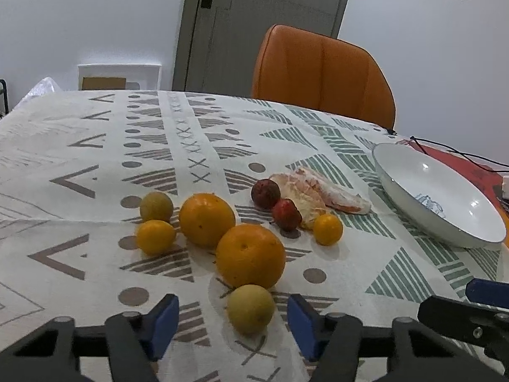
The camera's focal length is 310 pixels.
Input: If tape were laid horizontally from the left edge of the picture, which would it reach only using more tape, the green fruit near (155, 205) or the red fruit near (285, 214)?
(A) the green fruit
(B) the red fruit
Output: (B) the red fruit
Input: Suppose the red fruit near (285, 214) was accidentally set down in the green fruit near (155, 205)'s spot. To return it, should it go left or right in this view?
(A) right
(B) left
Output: (A) right
